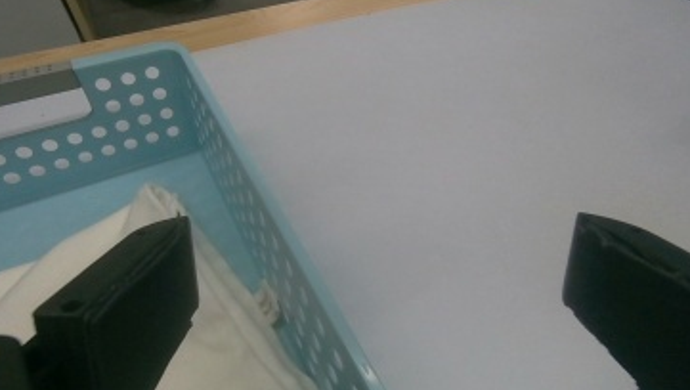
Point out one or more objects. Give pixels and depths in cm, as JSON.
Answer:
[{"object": "basket wall", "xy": [264, 228], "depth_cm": 20.1}, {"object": "bare white table", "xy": [465, 140], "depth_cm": 34.2}, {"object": "white cloth", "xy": [226, 362], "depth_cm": 19.0}]

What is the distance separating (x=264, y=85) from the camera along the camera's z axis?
0.374m

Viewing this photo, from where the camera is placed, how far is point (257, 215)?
8.11 inches

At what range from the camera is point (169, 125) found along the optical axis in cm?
28.8

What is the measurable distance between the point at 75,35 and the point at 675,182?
146.4cm

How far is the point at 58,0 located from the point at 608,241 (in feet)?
4.803

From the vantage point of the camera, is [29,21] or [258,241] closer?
[258,241]

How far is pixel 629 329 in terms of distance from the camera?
74 mm

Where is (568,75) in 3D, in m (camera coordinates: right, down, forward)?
(0.217, -0.116, 0.411)

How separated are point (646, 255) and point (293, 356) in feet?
0.608

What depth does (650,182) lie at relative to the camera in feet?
1.066

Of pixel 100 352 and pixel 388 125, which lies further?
pixel 388 125

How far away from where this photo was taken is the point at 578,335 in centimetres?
24.2

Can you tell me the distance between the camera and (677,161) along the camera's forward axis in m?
0.341

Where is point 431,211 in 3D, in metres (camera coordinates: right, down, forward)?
(0.060, 0.012, 0.294)

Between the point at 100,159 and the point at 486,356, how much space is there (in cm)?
27.6

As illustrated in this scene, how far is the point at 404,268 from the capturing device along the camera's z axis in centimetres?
26.3

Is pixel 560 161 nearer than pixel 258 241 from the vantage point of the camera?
No
